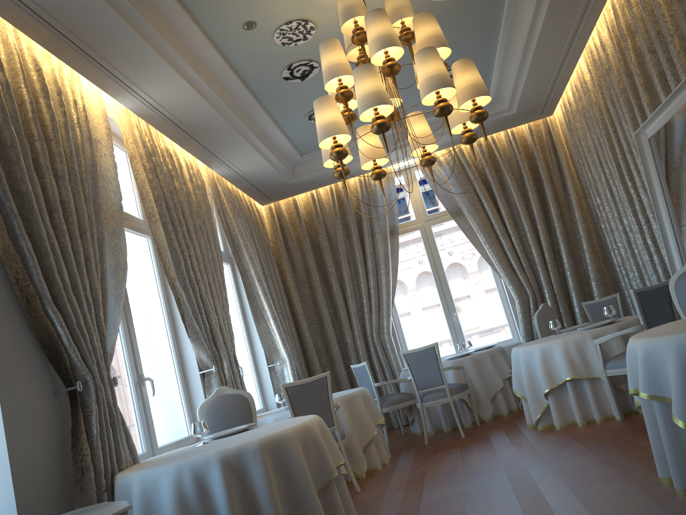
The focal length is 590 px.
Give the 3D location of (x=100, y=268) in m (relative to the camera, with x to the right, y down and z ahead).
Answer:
(-1.92, 0.09, 4.68)

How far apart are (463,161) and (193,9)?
562cm

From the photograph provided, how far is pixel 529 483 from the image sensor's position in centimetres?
418

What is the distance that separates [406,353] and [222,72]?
375 centimetres

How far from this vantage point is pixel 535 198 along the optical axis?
9.29m

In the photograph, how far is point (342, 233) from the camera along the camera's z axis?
9781mm

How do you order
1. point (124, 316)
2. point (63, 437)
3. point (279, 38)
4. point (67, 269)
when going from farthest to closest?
point (279, 38), point (124, 316), point (67, 269), point (63, 437)

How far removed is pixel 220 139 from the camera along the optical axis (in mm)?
7075

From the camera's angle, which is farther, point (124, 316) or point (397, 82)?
point (397, 82)

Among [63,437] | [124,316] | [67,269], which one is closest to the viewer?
[63,437]

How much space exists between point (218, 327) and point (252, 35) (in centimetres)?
303

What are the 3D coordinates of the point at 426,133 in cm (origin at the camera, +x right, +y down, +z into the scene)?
(74, -110, 526)

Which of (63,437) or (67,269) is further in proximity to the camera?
(67,269)

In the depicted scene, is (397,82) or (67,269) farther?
(397,82)

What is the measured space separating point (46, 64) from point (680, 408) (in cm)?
510

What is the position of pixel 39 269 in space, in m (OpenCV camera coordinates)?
(-1.94, 0.08, 3.81)

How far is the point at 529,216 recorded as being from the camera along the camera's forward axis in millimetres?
9513

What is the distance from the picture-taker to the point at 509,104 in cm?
865

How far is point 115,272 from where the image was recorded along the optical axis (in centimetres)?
489

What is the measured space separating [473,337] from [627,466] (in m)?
12.1

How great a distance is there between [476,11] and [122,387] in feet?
49.3

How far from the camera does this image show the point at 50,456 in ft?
12.2

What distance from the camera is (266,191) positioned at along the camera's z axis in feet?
30.8
